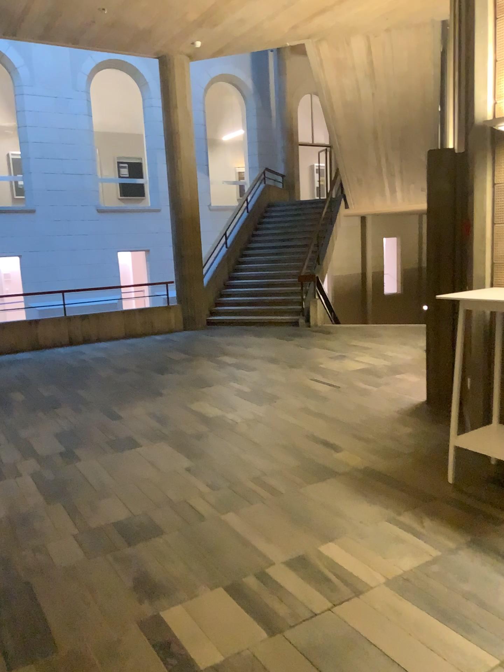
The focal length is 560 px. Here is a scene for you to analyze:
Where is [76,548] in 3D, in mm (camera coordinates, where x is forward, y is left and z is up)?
(2898, 908, -1144)

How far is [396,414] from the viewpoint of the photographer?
15.8ft

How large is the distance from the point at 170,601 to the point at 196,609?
135 millimetres

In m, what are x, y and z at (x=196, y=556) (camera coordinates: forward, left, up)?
(2.78, 0.27, -1.14)

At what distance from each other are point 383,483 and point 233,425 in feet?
5.15

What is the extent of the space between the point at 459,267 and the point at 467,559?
8.36 feet

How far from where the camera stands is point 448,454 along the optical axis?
349 cm

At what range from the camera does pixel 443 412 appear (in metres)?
4.77

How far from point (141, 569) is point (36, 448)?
6.72ft

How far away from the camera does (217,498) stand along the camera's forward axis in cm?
341

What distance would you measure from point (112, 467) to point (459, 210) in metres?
3.20

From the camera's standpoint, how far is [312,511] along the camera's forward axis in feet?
10.5

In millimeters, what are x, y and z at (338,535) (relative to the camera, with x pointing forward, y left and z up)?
(2932, -461, -1088)

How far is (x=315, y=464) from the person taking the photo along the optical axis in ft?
12.7

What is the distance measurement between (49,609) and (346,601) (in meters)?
1.28

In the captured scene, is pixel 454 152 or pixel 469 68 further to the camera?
pixel 454 152

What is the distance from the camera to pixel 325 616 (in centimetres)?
229

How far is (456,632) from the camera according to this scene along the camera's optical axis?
2176 millimetres

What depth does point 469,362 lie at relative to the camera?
367 centimetres
